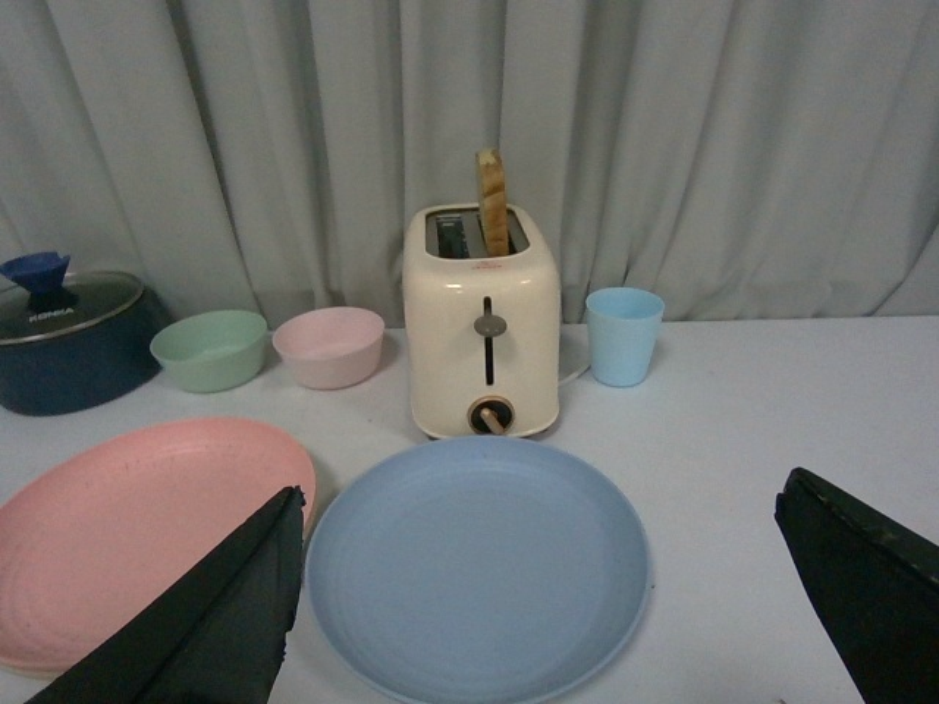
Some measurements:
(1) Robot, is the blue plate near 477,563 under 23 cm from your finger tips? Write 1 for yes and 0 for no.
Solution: 0
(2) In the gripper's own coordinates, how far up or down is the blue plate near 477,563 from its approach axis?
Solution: down 25.4 cm
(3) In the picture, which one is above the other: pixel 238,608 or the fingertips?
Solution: the fingertips
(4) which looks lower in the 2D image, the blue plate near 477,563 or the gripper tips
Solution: the blue plate near 477,563
